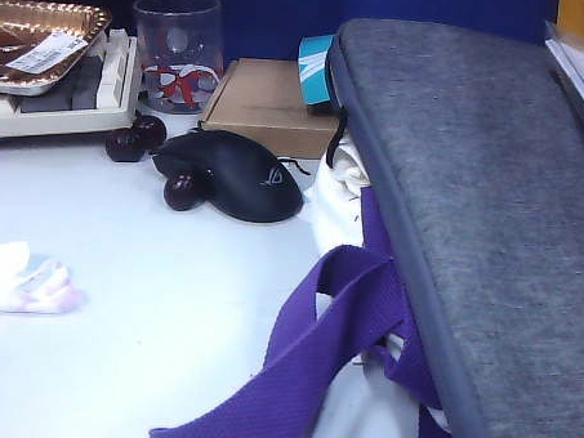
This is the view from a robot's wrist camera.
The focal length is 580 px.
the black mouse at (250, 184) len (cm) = 11.0
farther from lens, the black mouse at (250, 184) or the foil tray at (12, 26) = foil tray
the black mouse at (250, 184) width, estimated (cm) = 5.4
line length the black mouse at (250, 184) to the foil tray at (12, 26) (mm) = 295
